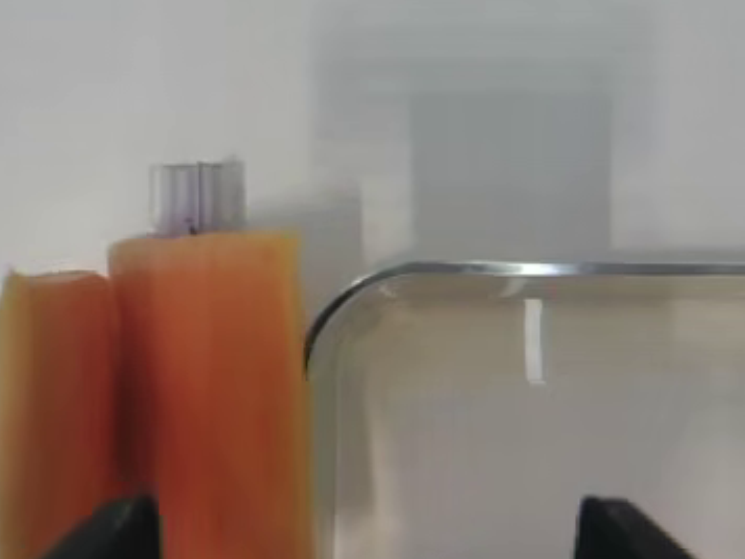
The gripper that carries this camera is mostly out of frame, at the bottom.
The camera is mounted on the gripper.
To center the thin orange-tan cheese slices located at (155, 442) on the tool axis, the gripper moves 44 mm to the left and 38 mm down.
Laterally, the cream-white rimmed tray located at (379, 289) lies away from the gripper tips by 5 mm to the right.
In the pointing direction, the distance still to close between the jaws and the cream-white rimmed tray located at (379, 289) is 141 mm.
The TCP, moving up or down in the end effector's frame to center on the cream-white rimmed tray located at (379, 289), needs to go 22 mm down.
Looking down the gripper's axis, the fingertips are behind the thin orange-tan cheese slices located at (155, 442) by 90 mm.
